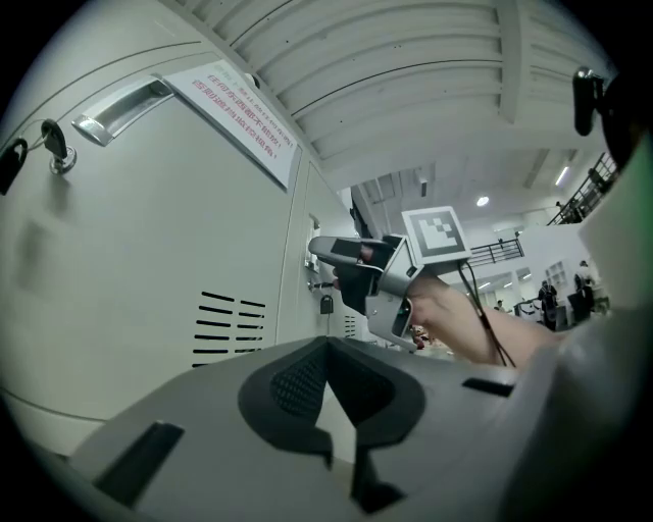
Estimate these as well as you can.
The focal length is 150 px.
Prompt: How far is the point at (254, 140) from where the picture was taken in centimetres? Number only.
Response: 16.7

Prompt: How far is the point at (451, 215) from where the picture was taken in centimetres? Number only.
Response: 14.1

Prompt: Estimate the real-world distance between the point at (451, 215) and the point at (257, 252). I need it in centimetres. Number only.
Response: 21.8

